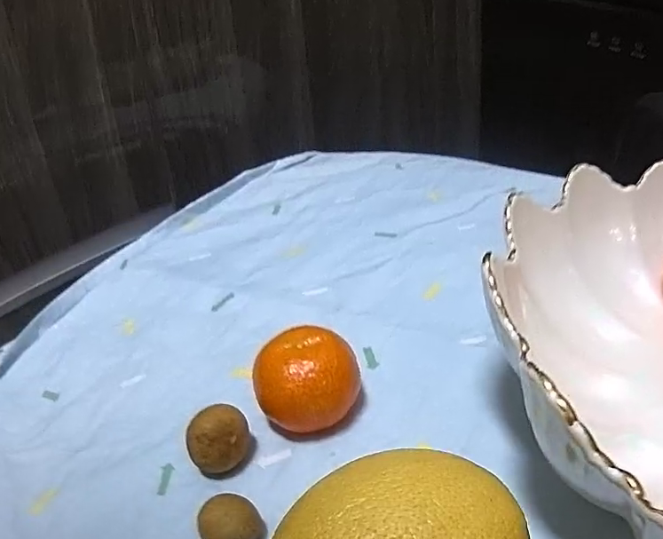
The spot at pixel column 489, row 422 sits 21 cm from the camera.
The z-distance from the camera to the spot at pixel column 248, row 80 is 58 cm.
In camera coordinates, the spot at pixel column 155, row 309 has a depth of 31 cm.
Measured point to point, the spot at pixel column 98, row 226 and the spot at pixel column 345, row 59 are 33 cm apart.
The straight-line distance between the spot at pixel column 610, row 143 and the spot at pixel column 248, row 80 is 39 cm.
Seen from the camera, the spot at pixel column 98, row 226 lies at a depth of 56 cm.
